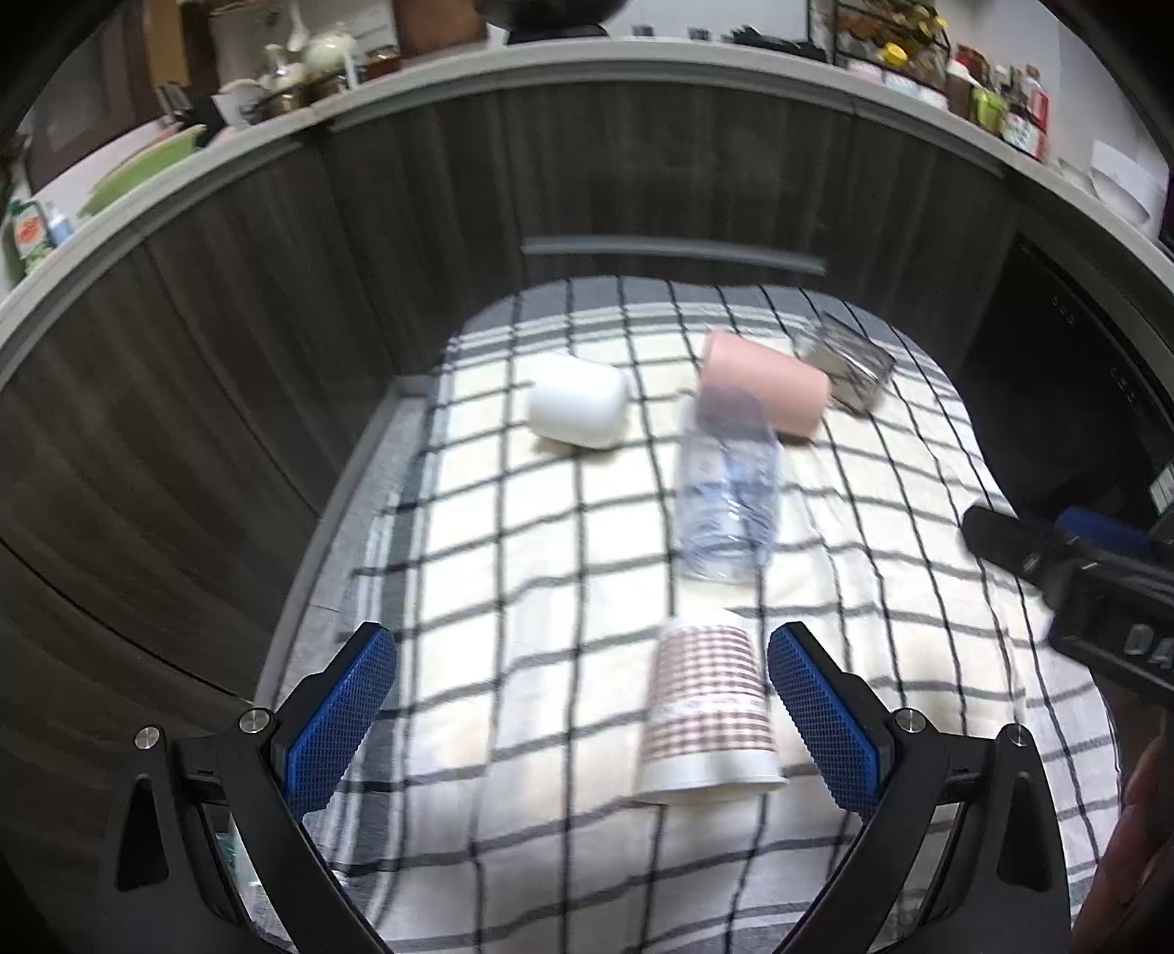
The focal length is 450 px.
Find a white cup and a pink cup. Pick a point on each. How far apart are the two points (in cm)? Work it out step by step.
White cup: at (577, 398), depth ~ 31.6 cm
Pink cup: at (792, 389), depth ~ 31.6 cm
Difference across the image ~ 16.8 cm
Depth difference = 31.6 - 31.6 = 0.0 cm
Straight-line distance = sqrt(difference across the image**2 + depth difference**2) = sqrt(16.8**2 + 0.0**2) = 16.8 cm
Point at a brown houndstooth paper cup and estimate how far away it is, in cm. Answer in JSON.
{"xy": [706, 746], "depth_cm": 16.6}
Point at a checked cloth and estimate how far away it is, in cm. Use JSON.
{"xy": [483, 820], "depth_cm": 20.0}
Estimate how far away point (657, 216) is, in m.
0.69
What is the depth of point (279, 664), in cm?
67.6
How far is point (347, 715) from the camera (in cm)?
7.9
